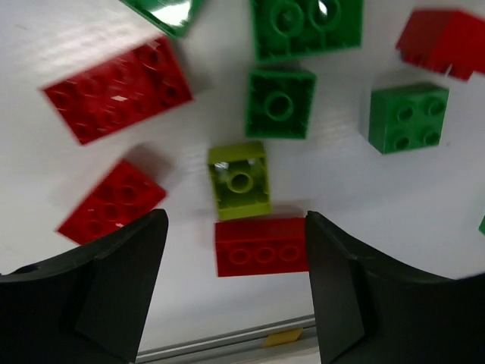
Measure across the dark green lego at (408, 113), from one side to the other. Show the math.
Actual span ≈ 3.4 cm
Edge pixels: (408, 86), (408, 149)
Span in the image = 149 − 86 = 63 px
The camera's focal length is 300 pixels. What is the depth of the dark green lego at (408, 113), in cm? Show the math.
Depth = focal length × actual span ÷ span in the image = 300 × 3.4 ÷ 63 = 16.2 cm
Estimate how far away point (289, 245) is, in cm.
19.0
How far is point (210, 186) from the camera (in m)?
0.188
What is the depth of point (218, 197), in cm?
17.1
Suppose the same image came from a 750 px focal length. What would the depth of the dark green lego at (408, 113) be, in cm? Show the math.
Depth = focal length × actual span ÷ span in the image = 750 × 3.4 ÷ 63 = 40.5 cm
